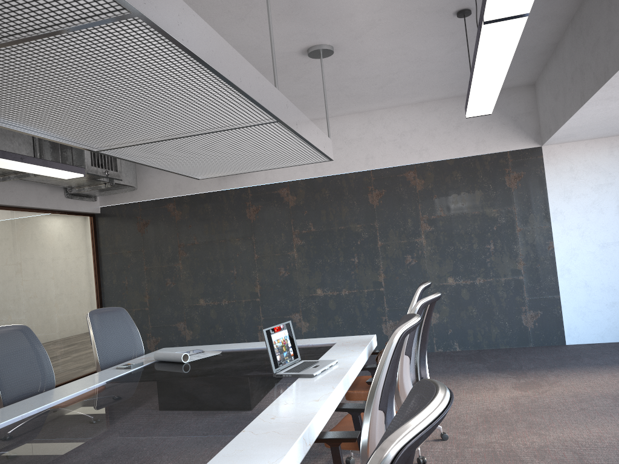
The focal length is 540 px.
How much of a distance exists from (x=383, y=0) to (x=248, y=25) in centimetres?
110

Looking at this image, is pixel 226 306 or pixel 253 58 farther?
pixel 226 306

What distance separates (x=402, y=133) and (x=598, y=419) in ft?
14.4

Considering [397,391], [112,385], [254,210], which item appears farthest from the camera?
[254,210]

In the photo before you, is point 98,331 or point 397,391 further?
point 98,331

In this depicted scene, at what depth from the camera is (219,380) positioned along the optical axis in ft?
10.4

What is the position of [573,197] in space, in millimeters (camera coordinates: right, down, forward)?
(3336, -432, 6777)

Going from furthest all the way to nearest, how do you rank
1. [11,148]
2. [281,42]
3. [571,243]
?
[571,243], [11,148], [281,42]

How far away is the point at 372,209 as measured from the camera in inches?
291

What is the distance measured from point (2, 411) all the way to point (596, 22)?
4.92 meters

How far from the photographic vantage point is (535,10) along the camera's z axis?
15.2ft

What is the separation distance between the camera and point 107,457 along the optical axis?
6.63ft

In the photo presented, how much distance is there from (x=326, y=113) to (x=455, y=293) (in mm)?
3358

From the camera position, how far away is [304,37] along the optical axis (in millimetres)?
4726

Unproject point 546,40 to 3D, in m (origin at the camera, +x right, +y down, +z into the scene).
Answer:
(2.39, -1.93, 5.40)

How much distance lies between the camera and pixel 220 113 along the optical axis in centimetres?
315

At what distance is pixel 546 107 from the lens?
6345 mm

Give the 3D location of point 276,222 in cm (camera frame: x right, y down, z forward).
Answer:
(-47, -13, 771)

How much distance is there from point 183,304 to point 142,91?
578 cm

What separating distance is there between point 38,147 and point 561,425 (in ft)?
18.7

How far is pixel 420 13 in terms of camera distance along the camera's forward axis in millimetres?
4473

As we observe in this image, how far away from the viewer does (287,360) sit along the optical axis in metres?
3.27

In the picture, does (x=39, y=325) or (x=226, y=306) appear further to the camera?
(x=226, y=306)
